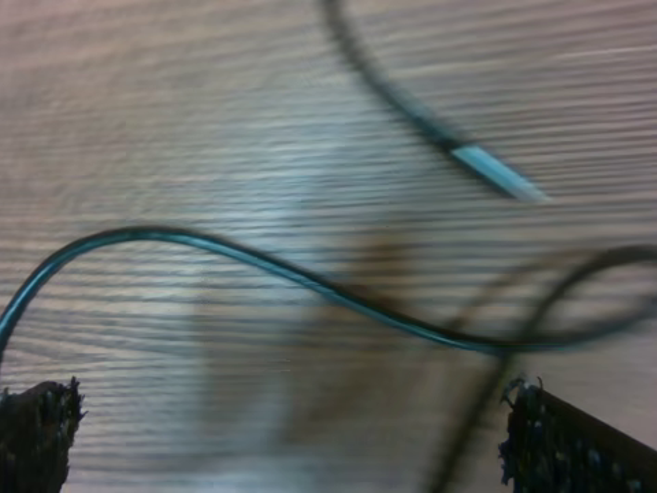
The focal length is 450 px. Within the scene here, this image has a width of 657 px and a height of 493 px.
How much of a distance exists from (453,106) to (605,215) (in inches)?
2.32

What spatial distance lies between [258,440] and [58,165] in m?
0.119

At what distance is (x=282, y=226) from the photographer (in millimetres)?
148

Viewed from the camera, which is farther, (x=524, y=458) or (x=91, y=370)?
(x=91, y=370)

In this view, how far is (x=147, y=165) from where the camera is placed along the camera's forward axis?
0.150 metres

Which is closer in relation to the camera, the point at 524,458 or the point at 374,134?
the point at 524,458

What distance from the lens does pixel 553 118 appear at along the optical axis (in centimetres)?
14.6

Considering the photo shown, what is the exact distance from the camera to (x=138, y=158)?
0.150 metres

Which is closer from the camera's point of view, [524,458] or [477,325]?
[524,458]

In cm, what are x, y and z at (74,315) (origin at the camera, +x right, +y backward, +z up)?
(-9.0, -15.1, -2.5)

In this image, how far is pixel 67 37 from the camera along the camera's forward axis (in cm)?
15.0

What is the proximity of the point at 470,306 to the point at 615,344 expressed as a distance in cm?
4.6

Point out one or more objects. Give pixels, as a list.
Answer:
- strand [274, 271]

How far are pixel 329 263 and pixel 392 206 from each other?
28 millimetres

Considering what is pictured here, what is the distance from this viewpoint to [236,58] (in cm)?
14.9

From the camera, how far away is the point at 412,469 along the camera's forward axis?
147mm

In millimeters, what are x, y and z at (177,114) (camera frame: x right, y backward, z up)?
(-52, -149, 46)

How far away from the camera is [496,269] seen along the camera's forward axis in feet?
0.480
